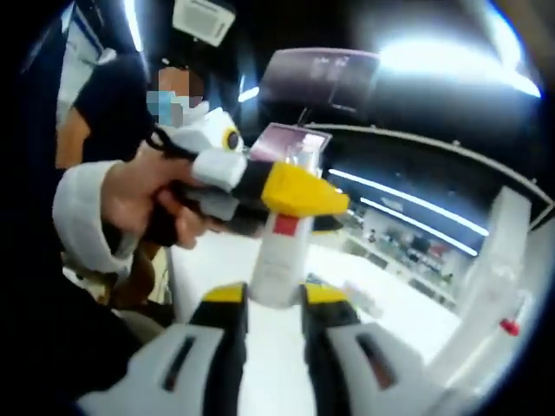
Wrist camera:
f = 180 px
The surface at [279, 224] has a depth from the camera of 10.8 cm.
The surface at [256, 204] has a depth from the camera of 11.1 cm.
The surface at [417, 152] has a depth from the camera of 248.6 cm.
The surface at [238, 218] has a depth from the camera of 16.7 cm.
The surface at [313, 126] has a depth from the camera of 392.2 cm.
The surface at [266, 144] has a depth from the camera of 82.6 cm.
